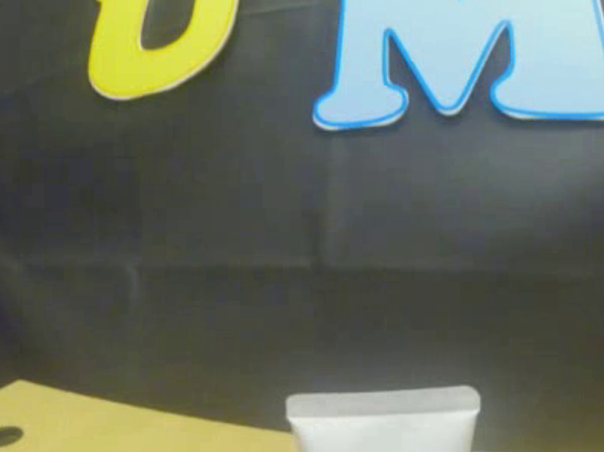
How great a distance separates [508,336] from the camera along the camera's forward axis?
446mm

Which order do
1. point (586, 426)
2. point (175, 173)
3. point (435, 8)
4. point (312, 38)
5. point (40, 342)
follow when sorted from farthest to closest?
point (40, 342), point (175, 173), point (312, 38), point (435, 8), point (586, 426)

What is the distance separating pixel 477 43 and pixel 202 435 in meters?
0.553

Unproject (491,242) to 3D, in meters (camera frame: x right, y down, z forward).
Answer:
(0.185, 0.013, 0.457)

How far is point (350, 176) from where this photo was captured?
0.524 metres

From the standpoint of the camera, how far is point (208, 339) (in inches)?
23.38

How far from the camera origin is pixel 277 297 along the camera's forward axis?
556 millimetres

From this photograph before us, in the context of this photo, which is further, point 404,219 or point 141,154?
point 141,154

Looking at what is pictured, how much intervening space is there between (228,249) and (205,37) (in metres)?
0.326

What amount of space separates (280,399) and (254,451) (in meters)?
0.130

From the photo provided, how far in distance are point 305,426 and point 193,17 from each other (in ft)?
2.178

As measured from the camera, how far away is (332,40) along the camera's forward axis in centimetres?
54.2

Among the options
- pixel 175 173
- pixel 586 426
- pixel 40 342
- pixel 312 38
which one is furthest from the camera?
pixel 40 342

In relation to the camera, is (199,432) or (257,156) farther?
(257,156)

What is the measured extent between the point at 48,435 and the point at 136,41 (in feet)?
1.966

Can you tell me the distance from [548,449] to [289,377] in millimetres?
312

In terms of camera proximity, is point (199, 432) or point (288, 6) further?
point (288, 6)

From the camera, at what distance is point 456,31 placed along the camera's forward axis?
48.0 cm

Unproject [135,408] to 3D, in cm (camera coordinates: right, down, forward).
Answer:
(-21.4, 23.8, 53.8)

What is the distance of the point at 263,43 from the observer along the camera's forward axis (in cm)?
57.6

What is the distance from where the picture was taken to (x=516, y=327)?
0.443 m

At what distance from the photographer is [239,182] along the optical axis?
58.1 centimetres

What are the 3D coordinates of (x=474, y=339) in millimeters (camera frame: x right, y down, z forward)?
(175, 128, 460)
